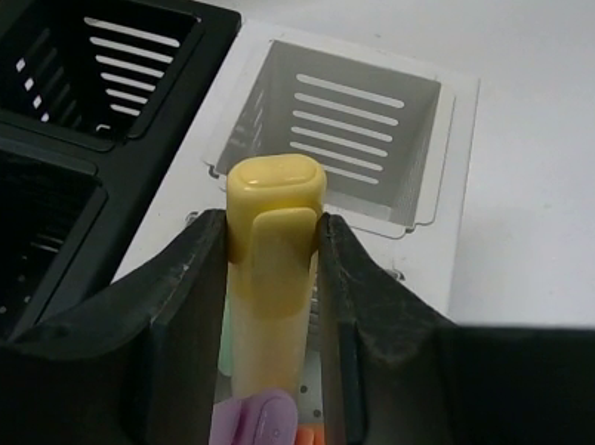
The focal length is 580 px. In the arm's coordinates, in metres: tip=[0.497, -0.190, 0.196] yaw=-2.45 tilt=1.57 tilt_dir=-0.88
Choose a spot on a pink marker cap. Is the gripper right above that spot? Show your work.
Pink marker cap: at (256, 435)
Where the gripper would land: (270, 225)
Offset right in the picture ≈ -0.001 m
Offset up in the picture ≈ -0.041 m
Picture right, in the arm's axes = (cos(yaw), sin(yaw)) = (cos(-2.45), sin(-2.45)) = (-0.770, -0.638)
Picture up, in the arm's axes = (-sin(yaw), cos(yaw)) = (0.638, -0.770)
Move = offset right × picture right + offset up × picture up = -0.001 × (-0.770, -0.638) + (-0.041) × (0.638, -0.770) = (-0.025, 0.032) m
Target = tip + move = (0.497, -0.190) + (-0.025, 0.032) = (0.472, -0.158) m
Length of the move = √((-0.025)² + 0.032²) = 0.041 m
Lined up (within 0.02 m)? 0.041 ≥ 0.02, so no
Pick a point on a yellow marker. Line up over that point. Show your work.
Yellow marker: at (273, 284)
Where the gripper would land: (270, 225)
Offset right in the picture ≈ 0.001 m
Offset up in the picture ≈ -0.015 m
Picture right, in the arm's axes = (cos(yaw), sin(yaw)) = (cos(-2.45), sin(-2.45)) = (-0.770, -0.638)
Picture up, in the arm's axes = (-sin(yaw), cos(yaw)) = (0.638, -0.770)
Move = offset right × picture right + offset up × picture up = 0.001 × (-0.770, -0.638) + (-0.015) × (0.638, -0.770) = (-0.010, 0.011) m
Target = tip + move = (0.497, -0.190) + (-0.010, 0.011) = (0.487, -0.179) m
Length of the move = √((-0.010)² + 0.011²) = 0.015 m
Lined up before the move (within 0.02 m)? 0.015 < 0.02, so yes
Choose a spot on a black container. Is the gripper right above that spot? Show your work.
Black container: at (2, 166)
Where the gripper would land: (270, 225)
Offset right in the picture ≈ -0.101 m
Offset up in the picture ≈ 0.054 m
Picture right, in the arm's axes = (cos(yaw), sin(yaw)) = (cos(-2.45), sin(-2.45)) = (-0.770, -0.638)
Picture up, in the arm's axes = (-sin(yaw), cos(yaw)) = (0.638, -0.770)
Move = offset right × picture right + offset up × picture up = -0.101 × (-0.770, -0.638) + 0.054 × (0.638, -0.770) = (0.112, 0.023) m
Target = tip + move = (0.497, -0.190) + (0.112, 0.023) = (0.609, -0.167) m
Length of the move = √(0.112² + 0.023²) = 0.114 m
Lined up (within 0.02 m)? 0.114 ≥ 0.02, so no
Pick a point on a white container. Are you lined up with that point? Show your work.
White container: at (431, 151)
Where the gripper would land: (270, 225)
Offset right in the picture ≈ 0.061 m
Offset up in the picture ≈ 0.061 m
Picture right, in the arm's axes = (cos(yaw), sin(yaw)) = (cos(-2.45), sin(-2.45)) = (-0.770, -0.638)
Picture up, in the arm's axes = (-sin(yaw), cos(yaw)) = (0.638, -0.770)
Move = offset right × picture right + offset up × picture up = 0.061 × (-0.770, -0.638) + 0.061 × (0.638, -0.770) = (-0.008, -0.086) m
Target = tip + move = (0.497, -0.190) + (-0.008, -0.086) = (0.489, -0.276) m
Length of the move = √((-0.008)² + (-0.086)²) = 0.086 m
Lined up (within 0.02 m)? 0.086 ≥ 0.02, so no
